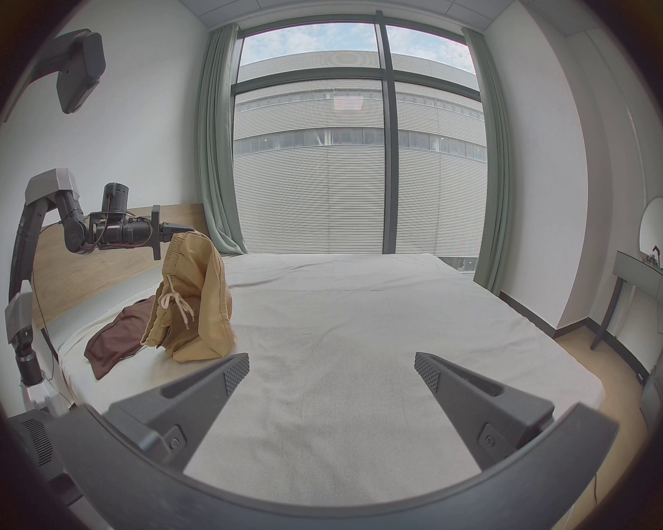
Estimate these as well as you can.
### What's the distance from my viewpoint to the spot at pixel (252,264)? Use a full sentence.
The spot at pixel (252,264) has a depth from the camera of 47 inches.

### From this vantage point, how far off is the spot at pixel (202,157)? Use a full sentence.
In camera coordinates, the spot at pixel (202,157) has a depth of 46 inches.

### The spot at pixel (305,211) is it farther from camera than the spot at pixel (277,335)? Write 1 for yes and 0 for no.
1

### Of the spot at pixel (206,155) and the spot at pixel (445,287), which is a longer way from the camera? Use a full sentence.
Comparing the spot at pixel (445,287) and the spot at pixel (206,155), the more distant object is the spot at pixel (206,155).

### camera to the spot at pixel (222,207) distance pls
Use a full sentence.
The spot at pixel (222,207) sits 53 inches from the camera.

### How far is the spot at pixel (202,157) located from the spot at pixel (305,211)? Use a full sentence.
The real-world distance between the spot at pixel (202,157) and the spot at pixel (305,211) is approximately 40 inches.

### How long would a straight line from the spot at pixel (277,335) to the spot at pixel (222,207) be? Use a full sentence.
The spot at pixel (277,335) and the spot at pixel (222,207) sit about 52 inches from each other.

